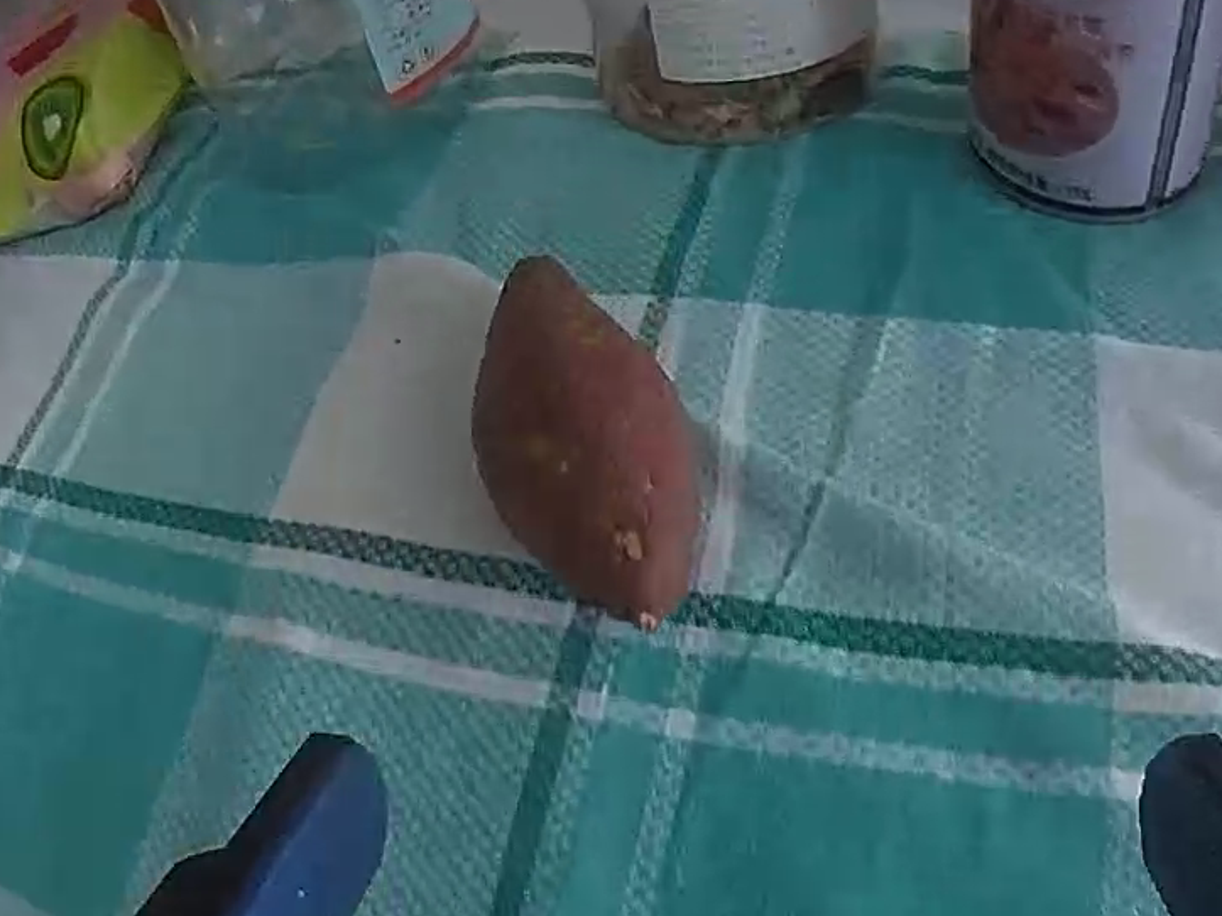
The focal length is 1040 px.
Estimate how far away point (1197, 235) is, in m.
0.231
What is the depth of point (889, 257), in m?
0.234
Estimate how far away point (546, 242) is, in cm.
24.7
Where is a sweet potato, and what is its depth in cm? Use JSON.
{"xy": [587, 450], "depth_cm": 16.9}
